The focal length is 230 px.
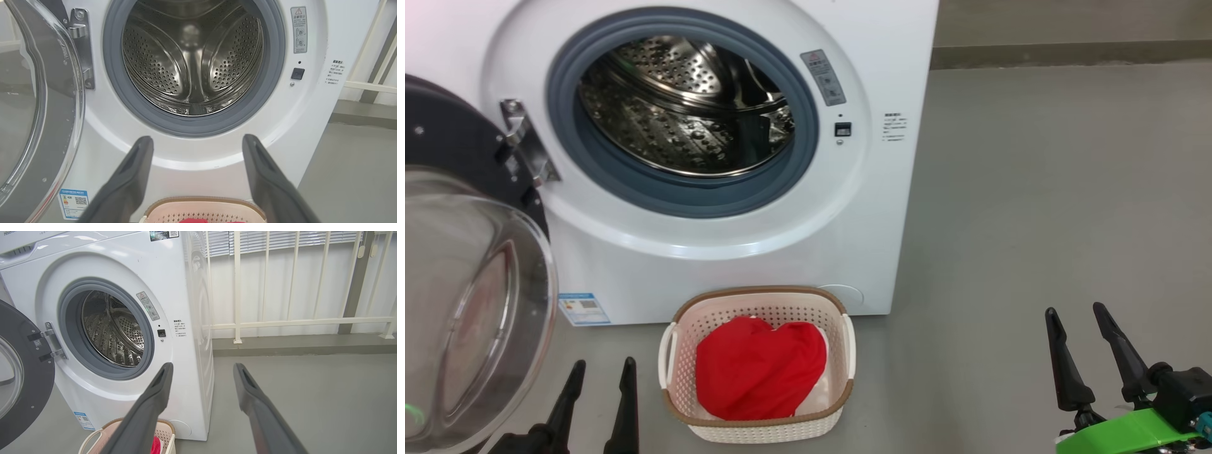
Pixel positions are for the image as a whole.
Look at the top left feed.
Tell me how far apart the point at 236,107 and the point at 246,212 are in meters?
0.264

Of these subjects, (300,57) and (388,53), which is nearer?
(300,57)

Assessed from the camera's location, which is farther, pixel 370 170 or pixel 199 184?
pixel 370 170

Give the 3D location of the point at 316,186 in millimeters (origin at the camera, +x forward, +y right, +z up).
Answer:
(878, 467, -299)

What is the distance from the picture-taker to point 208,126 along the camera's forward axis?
0.484 meters

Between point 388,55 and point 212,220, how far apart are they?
1.456m

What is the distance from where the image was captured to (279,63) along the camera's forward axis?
43.5cm

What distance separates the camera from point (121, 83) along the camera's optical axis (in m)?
0.434

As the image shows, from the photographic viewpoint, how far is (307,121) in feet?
1.503

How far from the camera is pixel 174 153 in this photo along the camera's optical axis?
1.658 feet

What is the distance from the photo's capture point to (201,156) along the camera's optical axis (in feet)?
1.680

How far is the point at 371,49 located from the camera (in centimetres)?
132.7

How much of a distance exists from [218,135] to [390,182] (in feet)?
3.360

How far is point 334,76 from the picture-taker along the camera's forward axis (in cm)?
41.1

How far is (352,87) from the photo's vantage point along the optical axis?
1.402 metres

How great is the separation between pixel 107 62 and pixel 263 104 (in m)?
0.317

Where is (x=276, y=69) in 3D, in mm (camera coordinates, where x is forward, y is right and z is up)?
(440, 150, 81)

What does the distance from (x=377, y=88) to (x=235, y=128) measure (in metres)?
1.387

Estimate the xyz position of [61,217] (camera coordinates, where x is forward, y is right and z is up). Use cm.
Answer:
(56.6, -35.7, -27.8)

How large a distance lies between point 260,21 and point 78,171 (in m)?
0.488
